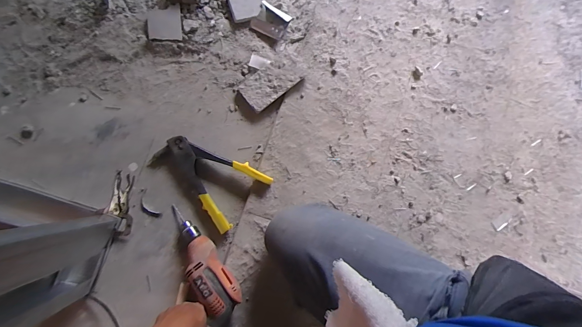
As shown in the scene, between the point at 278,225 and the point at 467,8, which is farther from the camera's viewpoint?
the point at 467,8

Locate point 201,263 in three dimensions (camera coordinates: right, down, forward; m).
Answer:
(-0.182, 0.203, 0.621)

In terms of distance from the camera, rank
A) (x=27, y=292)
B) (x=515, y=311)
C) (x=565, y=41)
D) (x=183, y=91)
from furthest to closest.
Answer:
(x=565, y=41)
(x=183, y=91)
(x=27, y=292)
(x=515, y=311)

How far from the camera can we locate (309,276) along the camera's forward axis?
1.763 feet

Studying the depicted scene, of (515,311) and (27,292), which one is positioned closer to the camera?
(515,311)

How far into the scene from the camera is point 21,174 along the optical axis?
0.573 m

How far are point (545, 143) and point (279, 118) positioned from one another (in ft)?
2.421

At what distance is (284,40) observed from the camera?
0.766m

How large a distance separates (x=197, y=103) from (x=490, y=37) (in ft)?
2.667

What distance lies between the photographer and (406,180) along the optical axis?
0.770 m

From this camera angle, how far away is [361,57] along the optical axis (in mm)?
781

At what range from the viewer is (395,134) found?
2.558 feet

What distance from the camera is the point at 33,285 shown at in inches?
21.12

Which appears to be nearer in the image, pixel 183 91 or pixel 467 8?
pixel 183 91

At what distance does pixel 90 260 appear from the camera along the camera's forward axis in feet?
1.962

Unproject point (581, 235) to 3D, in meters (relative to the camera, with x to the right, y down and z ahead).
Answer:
(0.791, 0.197, 0.831)

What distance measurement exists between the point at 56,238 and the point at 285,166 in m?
0.439

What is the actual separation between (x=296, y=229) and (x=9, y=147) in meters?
0.586

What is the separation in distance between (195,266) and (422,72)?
2.391 ft

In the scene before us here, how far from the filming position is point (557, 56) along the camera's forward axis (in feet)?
2.871

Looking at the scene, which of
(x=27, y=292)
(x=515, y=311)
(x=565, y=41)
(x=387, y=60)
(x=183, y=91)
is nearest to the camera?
(x=515, y=311)

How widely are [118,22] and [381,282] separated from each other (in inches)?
31.19

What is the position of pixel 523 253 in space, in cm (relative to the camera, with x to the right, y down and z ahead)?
(61.1, 23.7, 80.2)
